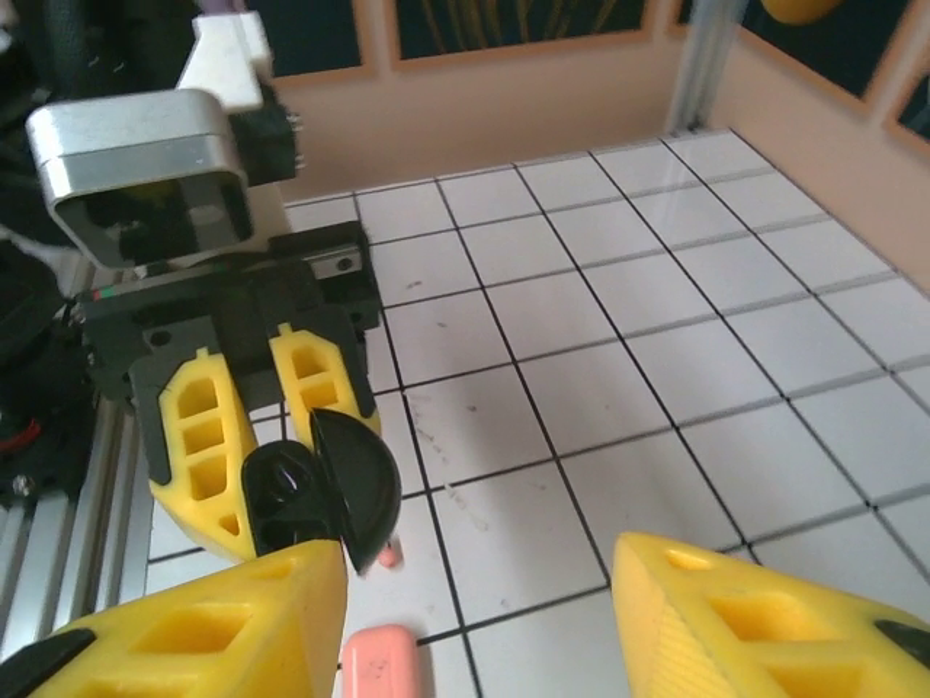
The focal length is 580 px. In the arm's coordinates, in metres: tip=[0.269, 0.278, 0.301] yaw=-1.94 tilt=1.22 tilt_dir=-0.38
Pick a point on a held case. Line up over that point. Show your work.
Held case: at (311, 492)
Spot straight below the gripper: below the picture
Offset right in the picture ≈ -0.042 m
Offset up in the picture ≈ 0.039 m
Picture right, in the arm's axes = (cos(yaw), sin(yaw)) = (cos(-1.94), sin(-1.94)) = (-0.361, -0.933)
Picture up, in the arm's axes = (-sin(yaw), cos(yaw)) = (0.933, -0.361)
Move = offset right × picture right + offset up × picture up = -0.042 × (-0.361, -0.933) + 0.039 × (0.933, -0.361) = (0.052, 0.025) m
Target = tip + move = (0.269, 0.278) + (0.052, 0.025) = (0.321, 0.303) m
Length of the move = √(0.052² + 0.025²) = 0.058 m
Lined up already (within 0.02 m)? 0.058 ≥ 0.02, so no
